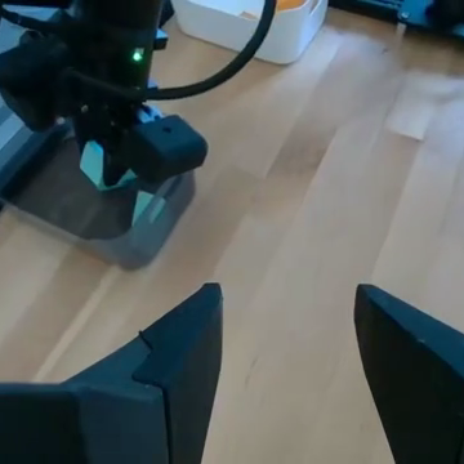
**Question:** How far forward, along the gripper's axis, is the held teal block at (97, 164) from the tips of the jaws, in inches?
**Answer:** Approx. 12.0 inches.

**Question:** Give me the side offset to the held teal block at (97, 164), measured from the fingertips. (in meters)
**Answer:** Estimate: 0.157 meters left.

